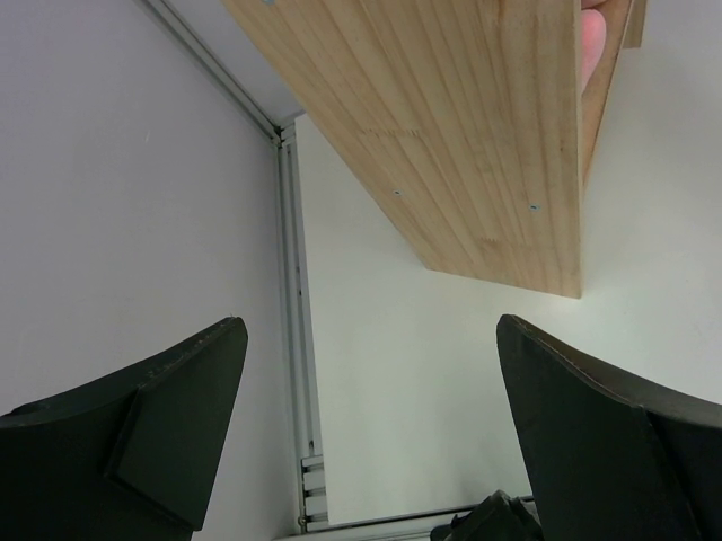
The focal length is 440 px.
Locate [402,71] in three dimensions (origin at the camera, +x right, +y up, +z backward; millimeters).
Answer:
(22, 124, -272)

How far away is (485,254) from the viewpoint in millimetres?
497

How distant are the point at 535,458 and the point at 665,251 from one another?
0.491 m

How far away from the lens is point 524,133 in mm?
285

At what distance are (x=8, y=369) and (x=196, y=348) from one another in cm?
34.2

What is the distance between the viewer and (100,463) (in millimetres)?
72

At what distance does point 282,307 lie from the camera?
2.374ft

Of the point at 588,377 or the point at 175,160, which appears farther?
the point at 175,160

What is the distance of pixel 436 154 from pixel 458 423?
1.080 feet

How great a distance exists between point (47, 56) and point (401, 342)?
52.2 cm

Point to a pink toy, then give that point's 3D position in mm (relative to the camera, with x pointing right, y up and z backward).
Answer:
[595,45], at (165, 163, -314)

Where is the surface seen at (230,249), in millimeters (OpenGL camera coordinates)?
(-206, 33, -668)

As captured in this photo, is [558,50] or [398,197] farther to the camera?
[398,197]

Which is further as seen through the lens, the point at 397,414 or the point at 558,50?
the point at 397,414

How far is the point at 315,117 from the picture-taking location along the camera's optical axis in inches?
14.10

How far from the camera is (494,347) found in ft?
1.770

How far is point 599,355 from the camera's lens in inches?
19.16

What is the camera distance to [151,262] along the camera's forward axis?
20.39 inches
